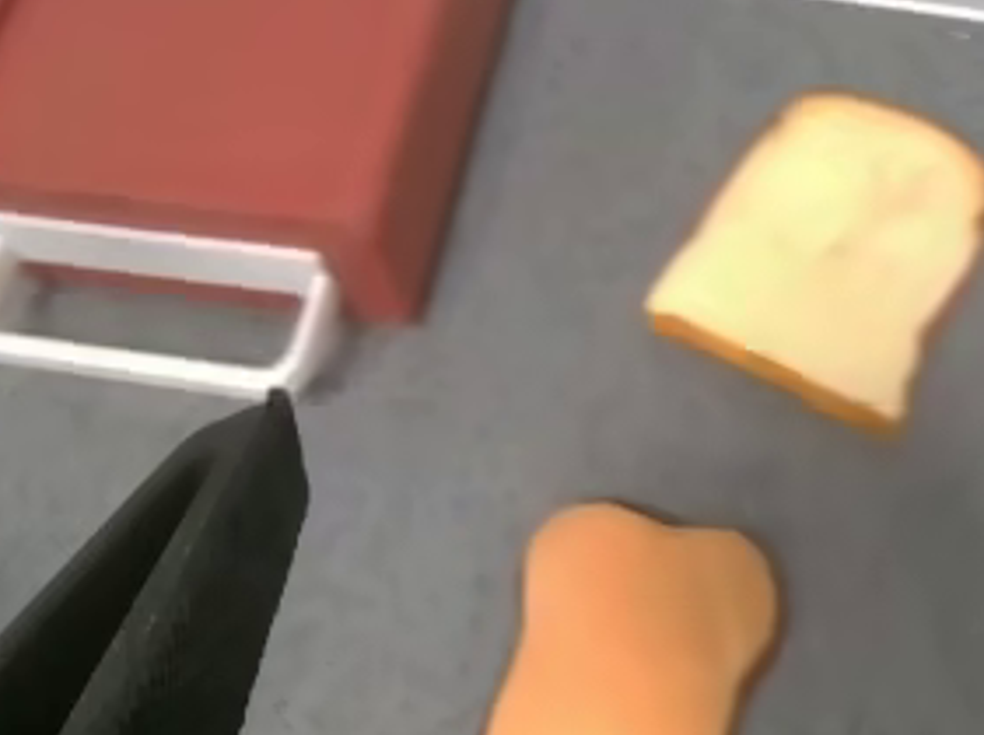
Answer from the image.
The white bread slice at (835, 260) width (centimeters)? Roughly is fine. 10 centimeters
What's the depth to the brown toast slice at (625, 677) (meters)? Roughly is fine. 0.40 meters
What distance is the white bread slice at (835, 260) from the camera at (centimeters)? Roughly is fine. 45 centimeters
